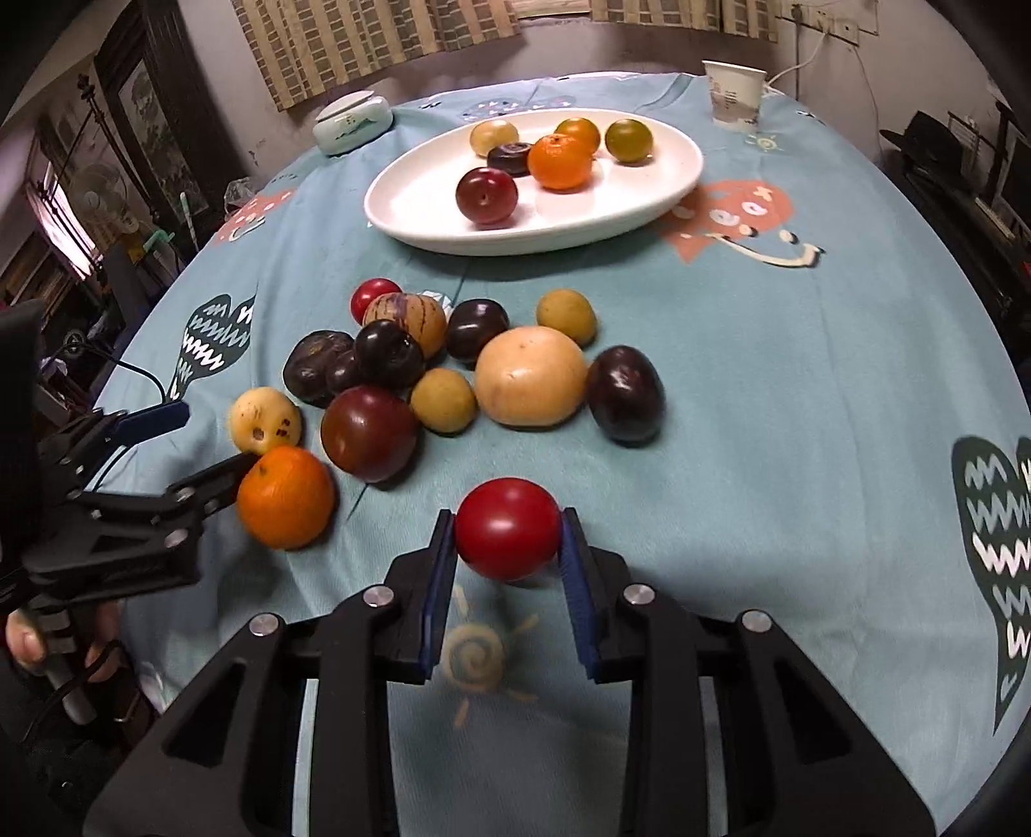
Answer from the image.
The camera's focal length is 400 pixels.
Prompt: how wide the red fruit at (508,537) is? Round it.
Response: around 3 centimeters

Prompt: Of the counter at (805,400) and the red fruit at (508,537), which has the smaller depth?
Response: the red fruit

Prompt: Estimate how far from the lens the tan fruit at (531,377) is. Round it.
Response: around 15 centimeters

